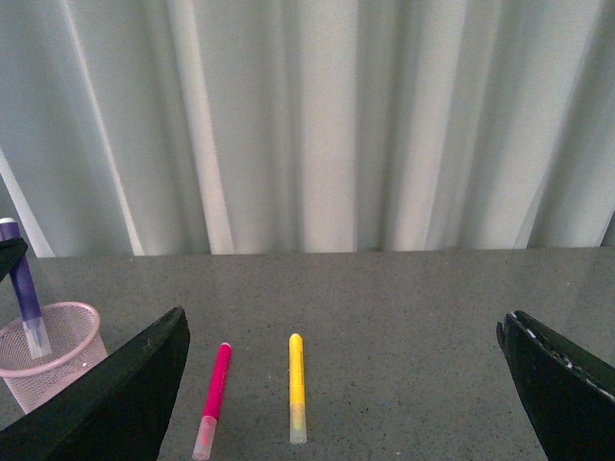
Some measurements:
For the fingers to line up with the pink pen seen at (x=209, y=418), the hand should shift 10.3 centimeters to the left.
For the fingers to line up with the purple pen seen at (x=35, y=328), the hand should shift 26.3 centimeters to the left.
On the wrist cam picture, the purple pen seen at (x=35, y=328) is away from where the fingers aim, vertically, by 18.3 centimeters down.
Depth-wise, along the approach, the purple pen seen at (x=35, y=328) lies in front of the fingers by 18.5 centimeters.
